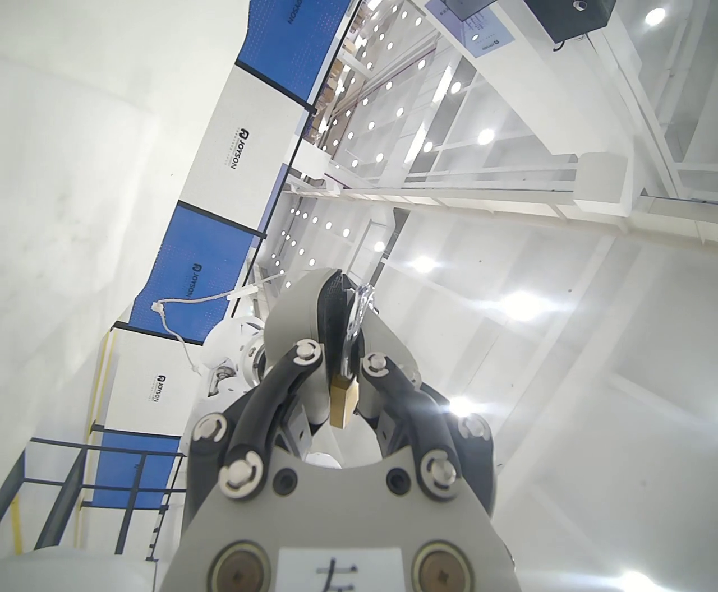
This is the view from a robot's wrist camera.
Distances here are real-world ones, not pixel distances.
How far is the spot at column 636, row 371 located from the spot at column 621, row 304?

99 cm

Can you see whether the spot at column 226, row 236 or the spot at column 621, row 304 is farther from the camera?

the spot at column 621, row 304

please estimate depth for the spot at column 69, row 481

144 cm

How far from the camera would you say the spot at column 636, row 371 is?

337 cm

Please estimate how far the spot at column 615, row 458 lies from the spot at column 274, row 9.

648 cm

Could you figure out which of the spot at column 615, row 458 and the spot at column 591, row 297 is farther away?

the spot at column 591, row 297

